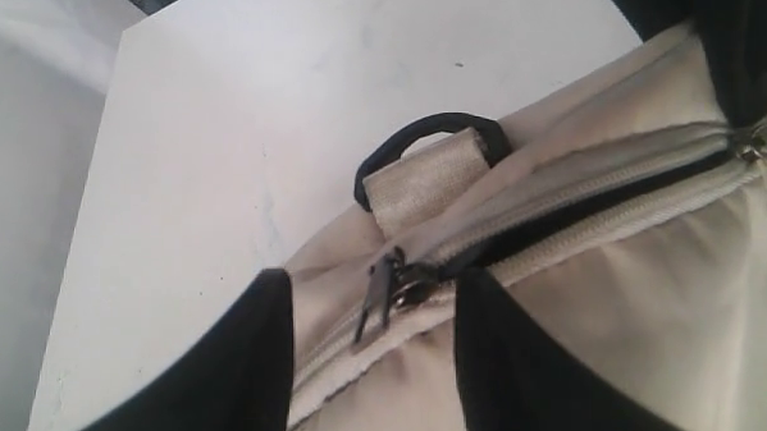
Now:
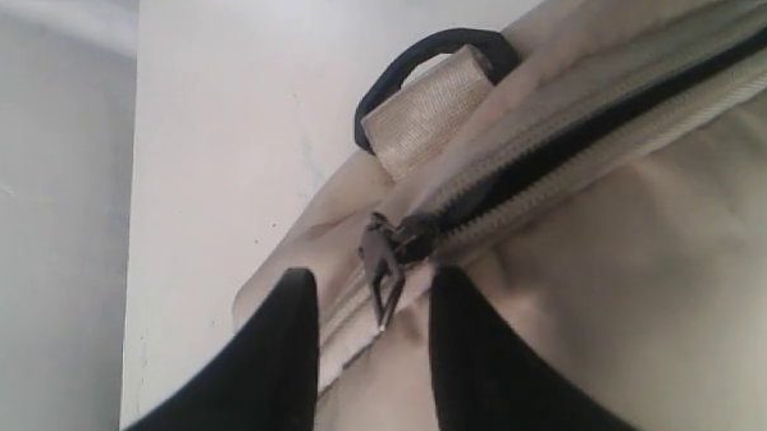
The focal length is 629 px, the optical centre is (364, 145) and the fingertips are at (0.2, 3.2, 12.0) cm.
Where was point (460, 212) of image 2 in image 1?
[455, 268]
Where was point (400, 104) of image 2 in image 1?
[401, 169]
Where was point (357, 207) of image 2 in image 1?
[346, 258]
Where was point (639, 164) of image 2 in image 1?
[606, 248]
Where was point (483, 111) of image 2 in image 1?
[482, 185]
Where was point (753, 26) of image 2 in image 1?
[707, 149]
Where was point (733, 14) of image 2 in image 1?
[691, 137]
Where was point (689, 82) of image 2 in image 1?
[654, 186]
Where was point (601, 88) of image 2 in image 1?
[585, 179]
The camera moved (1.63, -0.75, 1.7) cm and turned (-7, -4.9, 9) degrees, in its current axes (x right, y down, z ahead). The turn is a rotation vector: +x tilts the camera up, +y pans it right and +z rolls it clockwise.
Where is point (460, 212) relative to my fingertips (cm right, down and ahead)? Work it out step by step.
Match in image 1: (455, 268)
Lens distortion: small
Corrected for the turn = (455, 268) rotated by (7, 4.9, -9) degrees = (521, 171)
Shift in x = 521 - 460 = 61 px
Pixels from centre = 521 - 364 = 157 px
Depth = (focal length · move right - pixels from centre · move ahead) / shift = (629 · 1.63 - 157 · 1.7) / 61 = (1025.27 - 266.9) / 61 = 758.37 / 61 = 12.4 cm
Right of the camera = (x - centre x) · depth / focal length = (460 - 364) · 12.4 / 629 = 1.9 cm
Down from the camera = (y - centre y) · depth / focal length = (212 - 145) · 12.4 / 629 = 1.3 cm
Offset = (right, down, depth) - fingertips = (1.9, 1.3, 12.4) - (0.2, 3.2, 12.0) = (1.7, -1.9, 0.4) cm
Is that point where the fingertips would close? maybe
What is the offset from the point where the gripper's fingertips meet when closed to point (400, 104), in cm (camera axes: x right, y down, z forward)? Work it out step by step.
Match in image 1: (401, 169)
Lens distortion: small
Corrected for the turn = (401, 169) rotated by (7, 4.9, -9) degrees = (453, 82)
Shift in x = 453 - 400 = 53 px
Pixels from centre = 453 - 364 = 89 px
Depth = (focal length · move right - pixels from centre · move ahead) / shift = (629 · 1.63 - 89 · 1.7) / 53 = (1025.27 - 151.3) / 53 = 873.97 / 53 = 16.5 cm
Right of the camera = (x - centre x) · depth / focal length = (400 - 364) · 16.5 / 629 = 0.9 cm
Down from the camera = (y - centre y) · depth / focal length = (104 - 145) · 16.5 / 629 = -1.1 cm
Offset = (right, down, depth) - fingertips = (0.9, -1.1, 16.5) - (0.2, 3.2, 12.0) = (0.7, -4.3, 4.5) cm
Is that point where the fingertips would close? no
